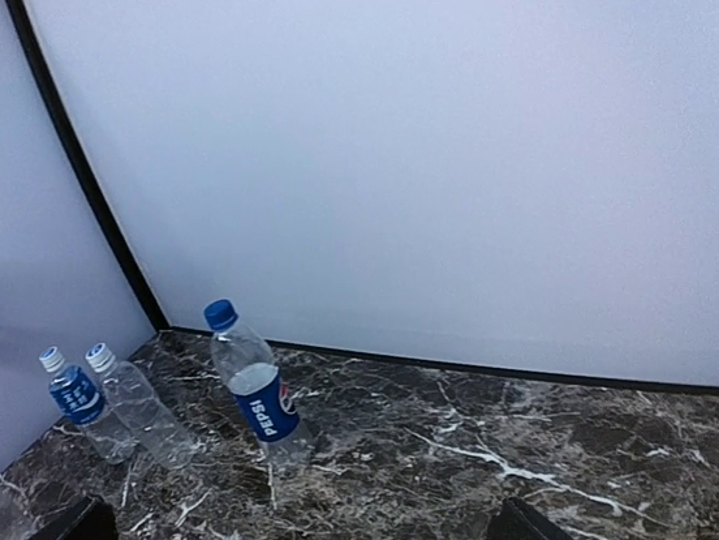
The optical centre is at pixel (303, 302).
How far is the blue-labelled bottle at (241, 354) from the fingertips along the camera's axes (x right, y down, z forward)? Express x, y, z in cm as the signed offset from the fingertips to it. (-6.2, 0.0, 35.5)
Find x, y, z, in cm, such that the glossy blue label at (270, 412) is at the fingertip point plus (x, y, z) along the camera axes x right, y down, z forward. (-3.6, 6.9, 38.6)
